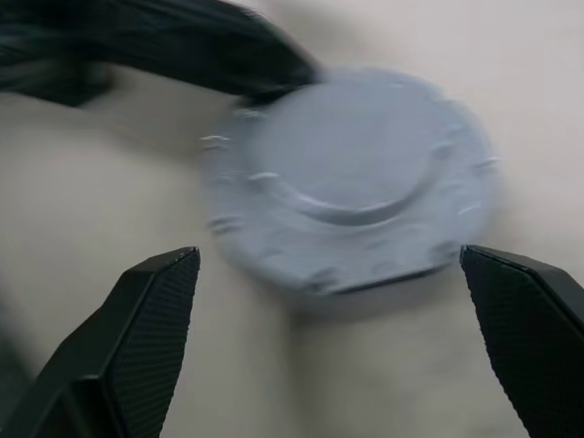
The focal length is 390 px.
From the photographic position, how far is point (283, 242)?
119 millimetres

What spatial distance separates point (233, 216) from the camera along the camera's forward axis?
125 millimetres

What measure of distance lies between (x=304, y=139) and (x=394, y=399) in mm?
87

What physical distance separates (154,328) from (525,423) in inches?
2.76

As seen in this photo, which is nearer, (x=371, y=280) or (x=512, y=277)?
(x=512, y=277)

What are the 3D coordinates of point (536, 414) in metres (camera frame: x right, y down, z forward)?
(0.043, 0.034, 0.068)

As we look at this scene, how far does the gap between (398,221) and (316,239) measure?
0.026 meters

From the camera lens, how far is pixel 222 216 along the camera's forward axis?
0.412 ft

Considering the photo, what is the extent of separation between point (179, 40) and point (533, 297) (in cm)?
12.2

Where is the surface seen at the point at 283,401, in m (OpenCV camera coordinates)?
(-0.002, 0.055, 0.118)

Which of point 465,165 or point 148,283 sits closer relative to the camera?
point 148,283

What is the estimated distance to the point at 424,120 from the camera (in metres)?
0.129

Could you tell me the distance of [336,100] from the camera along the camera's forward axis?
14.0 centimetres

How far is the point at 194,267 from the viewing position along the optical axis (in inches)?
3.74

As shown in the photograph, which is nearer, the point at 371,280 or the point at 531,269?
the point at 531,269

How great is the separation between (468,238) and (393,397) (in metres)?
0.052

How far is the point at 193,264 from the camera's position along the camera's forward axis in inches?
3.72

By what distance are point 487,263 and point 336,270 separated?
0.040 m

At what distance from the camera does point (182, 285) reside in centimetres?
8.5

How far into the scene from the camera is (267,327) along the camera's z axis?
0.129 meters

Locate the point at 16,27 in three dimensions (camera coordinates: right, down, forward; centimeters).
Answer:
(-8.7, -6.1, 12.0)
